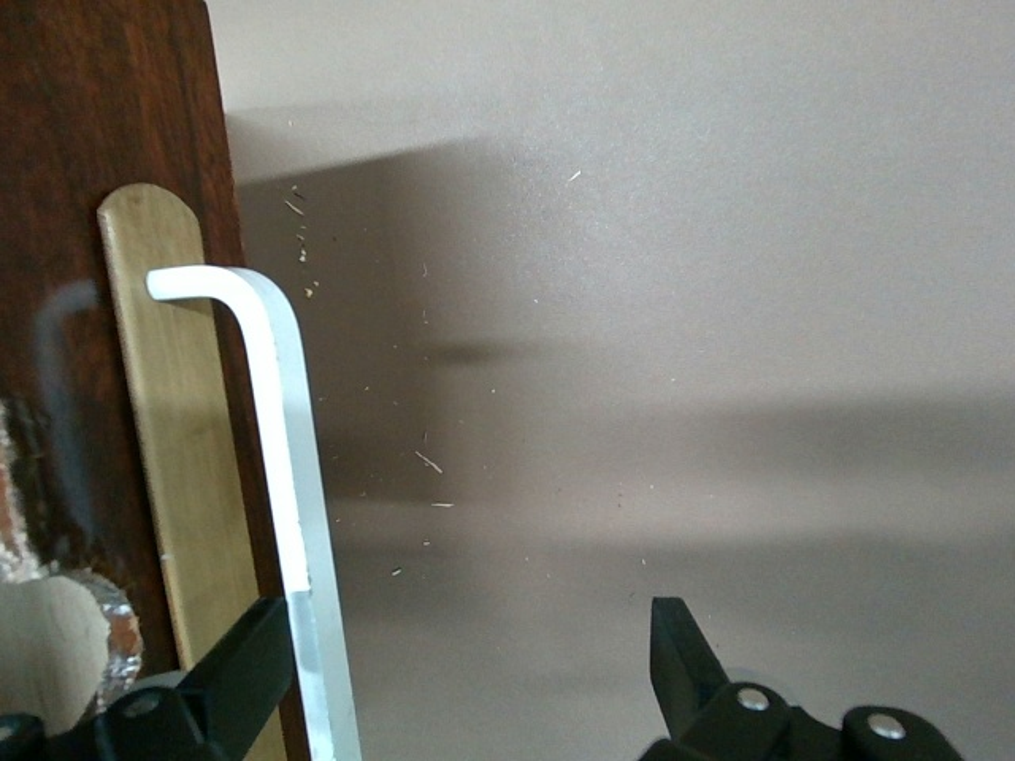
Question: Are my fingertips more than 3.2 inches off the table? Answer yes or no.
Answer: Yes

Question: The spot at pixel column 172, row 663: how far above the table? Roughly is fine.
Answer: 7 inches

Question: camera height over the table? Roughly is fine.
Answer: 11 inches

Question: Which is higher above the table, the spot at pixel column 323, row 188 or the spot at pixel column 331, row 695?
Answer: The spot at pixel column 331, row 695

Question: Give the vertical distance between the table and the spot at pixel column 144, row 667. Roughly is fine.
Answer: 7 inches

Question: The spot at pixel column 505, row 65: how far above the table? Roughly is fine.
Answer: 0 inches

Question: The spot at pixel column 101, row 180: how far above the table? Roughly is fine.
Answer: 6 inches

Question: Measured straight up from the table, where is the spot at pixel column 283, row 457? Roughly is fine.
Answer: 6 inches

